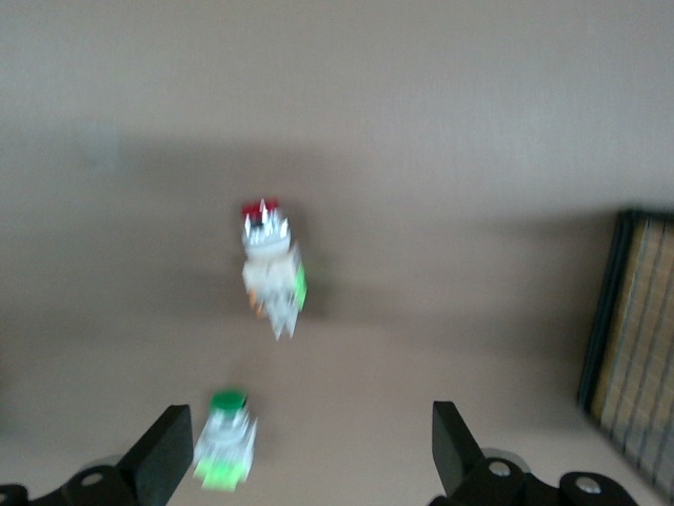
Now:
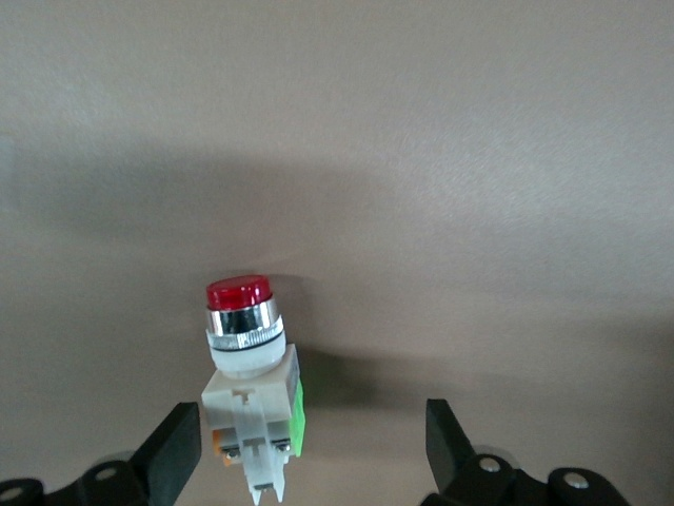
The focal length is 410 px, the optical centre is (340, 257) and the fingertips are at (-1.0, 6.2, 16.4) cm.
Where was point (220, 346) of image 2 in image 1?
[250, 244]
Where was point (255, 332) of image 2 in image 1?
[271, 234]
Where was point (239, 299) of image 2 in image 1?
[260, 213]
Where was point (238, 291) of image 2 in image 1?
[259, 204]
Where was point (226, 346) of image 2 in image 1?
[253, 244]
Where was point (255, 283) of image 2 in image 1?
[269, 203]
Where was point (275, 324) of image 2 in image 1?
[284, 229]
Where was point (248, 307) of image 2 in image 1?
[265, 217]
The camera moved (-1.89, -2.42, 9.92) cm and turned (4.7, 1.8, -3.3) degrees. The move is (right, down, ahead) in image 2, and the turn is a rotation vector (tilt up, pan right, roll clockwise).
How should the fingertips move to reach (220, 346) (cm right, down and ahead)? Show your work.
Same point in image 1: (250, 244)
Lens distortion: small
Corrected for the turn = (250, 244) rotated by (-4.7, -1.8, 3.3) degrees = (236, 272)
Shift in y = 272 - 346 = -74 px
Pixels from centre = 272 - 257 = 15 px
Depth = (focal length × move down - pixels from centre × move ahead) / shift = (410 × (-2.42) - 15 × 9.92) / (-74) = (-992.2 - 148.8) / (-74) = -1141 / (-74) = 15.4 cm
Right of the camera = (x - centre x) × depth / focal length = (220 - 340) × 15.4 / 410 = -4.5 cm
Down from the camera = (y - centre y) × depth / focal length = (346 - 257) × 15.4 / 410 = 3.3 cm
Offset = (right, down, depth) - fingertips = (-4.5, 3.3, 15.4) - (-1.0, 6.2, 16.4) = (-3.5, -2.9, -1.0) cm
Between the fingers? no
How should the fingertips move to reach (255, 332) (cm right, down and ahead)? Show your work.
Same point in image 1: (271, 234)
Lens distortion: small
Corrected for the turn = (271, 234) rotated by (-4.7, -1.8, 3.3) degrees = (258, 263)
Shift in y = 263 - 332 = -69 px
Pixels from centre = 263 - 257 = 6 px
Depth = (focal length × move down - pixels from centre × move ahead) / shift = (410 × (-2.42) - 6 × 9.92) / (-69) = (-992.2 - 59.52) / (-69) = -1051.72 / (-69) = 15.2 cm
Right of the camera = (x - centre x) × depth / focal length = (255 - 340) × 15.2 / 410 = -3.2 cm
Down from the camera = (y - centre y) × depth / focal length = (332 - 257) × 15.2 / 410 = 2.8 cm
Offset = (right, down, depth) - fingertips = (-3.2, 2.8, 15.2) - (-1.0, 6.2, 16.4) = (-2.2, -3.4, -1.2) cm
Between the fingers? no
